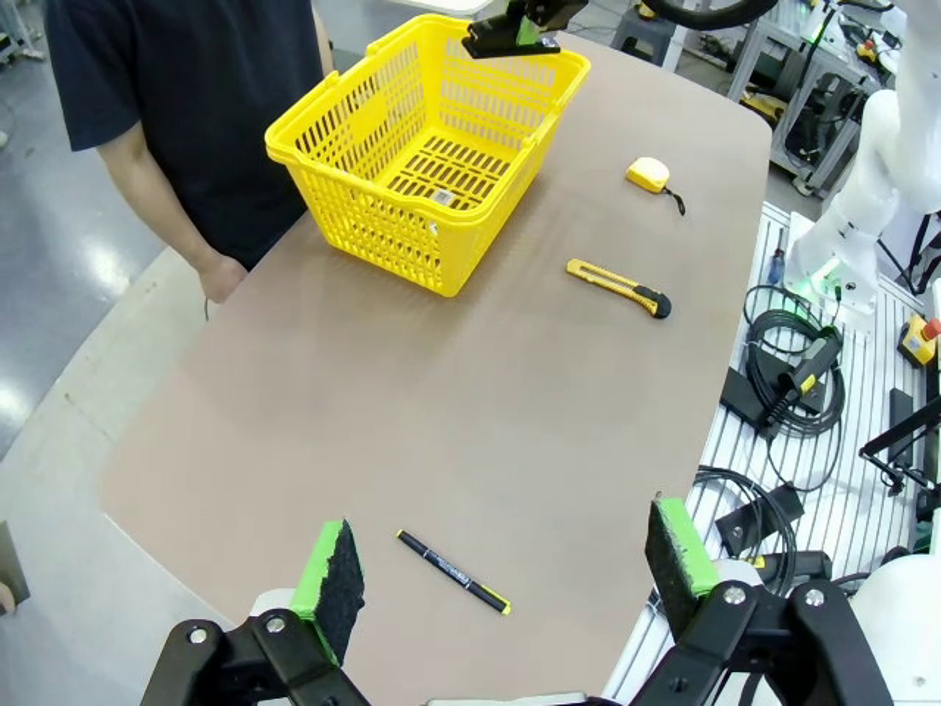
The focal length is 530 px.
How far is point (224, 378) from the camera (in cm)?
57.3
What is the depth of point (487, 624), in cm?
47.2
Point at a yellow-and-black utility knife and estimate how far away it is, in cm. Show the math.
Location: (649, 297)
Endpoints: (571, 259), (670, 311)
Span in the image = sqrt((670 - 571)**2 + (311 - 259)**2) = 112 px
Real span ~ 14.4 cm
Depth = focal length * real span / span in the image = 530 * 14.4 / 112 = 68.1 cm
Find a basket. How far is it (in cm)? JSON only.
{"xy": [413, 153], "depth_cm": 74.8}
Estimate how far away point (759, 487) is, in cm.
66.2
